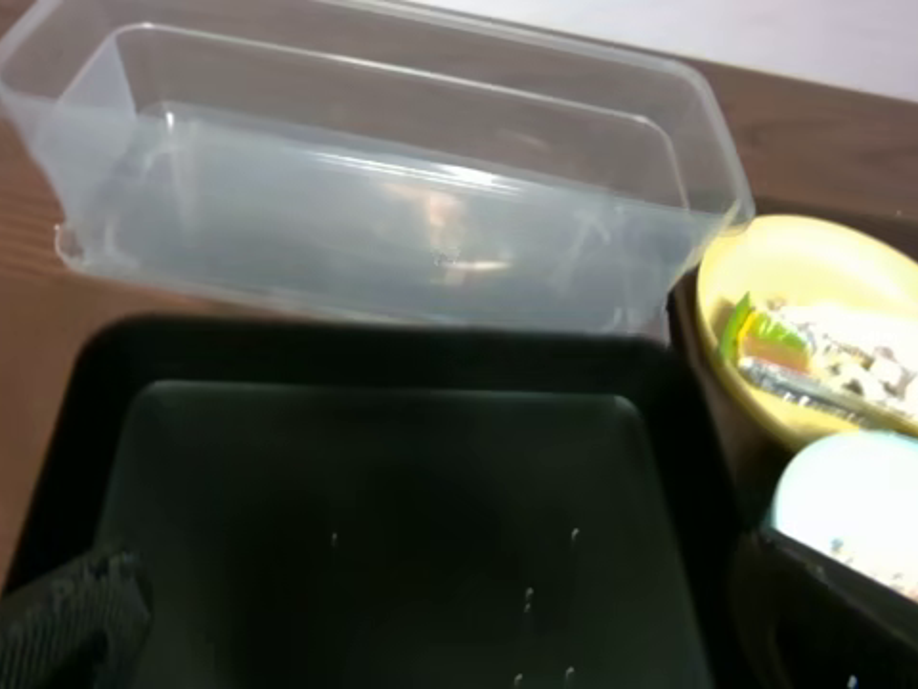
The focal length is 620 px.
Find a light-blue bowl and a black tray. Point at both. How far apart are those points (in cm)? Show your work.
Light-blue bowl: pixel (874, 490), depth ~ 27.8 cm
Black tray: pixel (419, 506), depth ~ 27.3 cm
Gap across the image ~ 20.6 cm
Depth gap = 27.8 - 27.3 = 0.5 cm
Distance = sqrt(gap across the image**2 + depth gap**2) = sqrt(20.6**2 + 0.5**2) = 20.6 cm
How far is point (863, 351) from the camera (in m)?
0.33
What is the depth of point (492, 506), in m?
0.28
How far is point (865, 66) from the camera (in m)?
0.53
